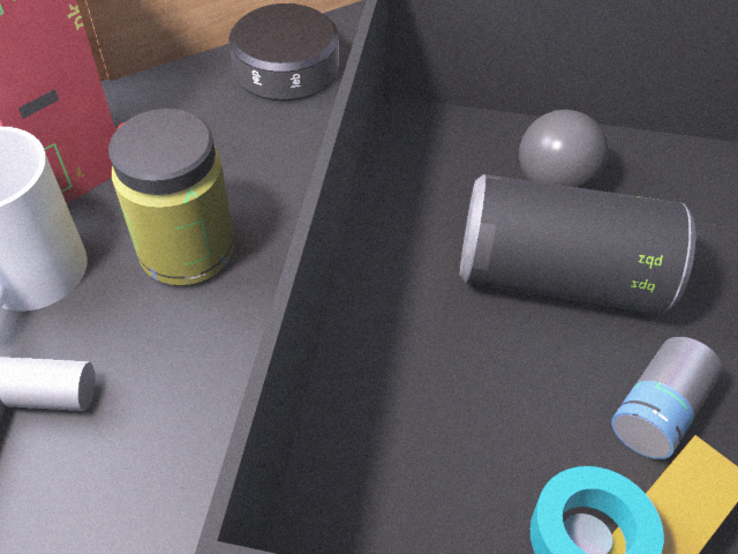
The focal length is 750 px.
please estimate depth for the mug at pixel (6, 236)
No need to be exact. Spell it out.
forty centimetres
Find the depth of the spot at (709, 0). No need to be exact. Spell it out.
forty-eight centimetres
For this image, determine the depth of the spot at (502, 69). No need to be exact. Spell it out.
fifty-five centimetres
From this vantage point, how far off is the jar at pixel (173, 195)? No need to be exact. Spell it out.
forty-one centimetres
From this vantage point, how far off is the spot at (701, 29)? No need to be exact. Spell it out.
fifty centimetres
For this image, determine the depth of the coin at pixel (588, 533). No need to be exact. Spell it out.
thirty-five centimetres
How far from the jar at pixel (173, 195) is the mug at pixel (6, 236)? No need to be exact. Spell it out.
nine centimetres
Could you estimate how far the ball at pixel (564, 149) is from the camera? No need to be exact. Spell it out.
forty-eight centimetres
